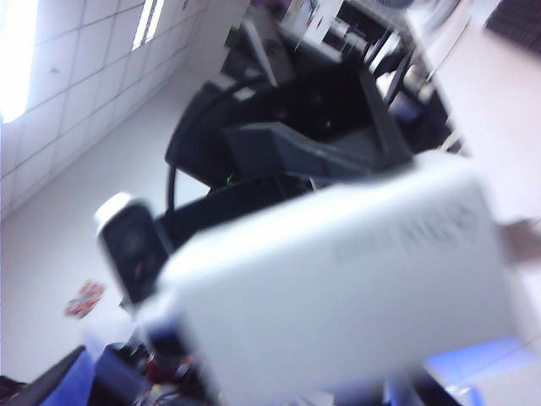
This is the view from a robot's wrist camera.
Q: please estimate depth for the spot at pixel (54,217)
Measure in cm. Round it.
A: About 473 centimetres.
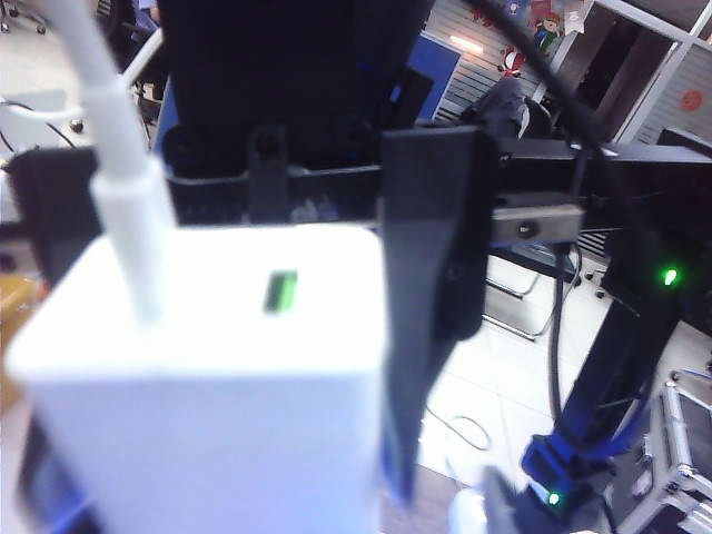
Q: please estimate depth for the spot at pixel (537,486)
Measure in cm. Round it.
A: About 46 centimetres.
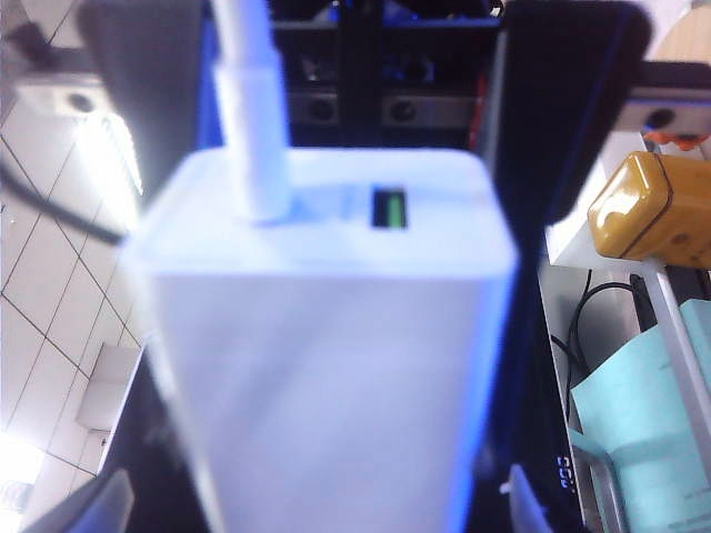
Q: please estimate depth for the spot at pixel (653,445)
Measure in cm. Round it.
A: About 39 centimetres.
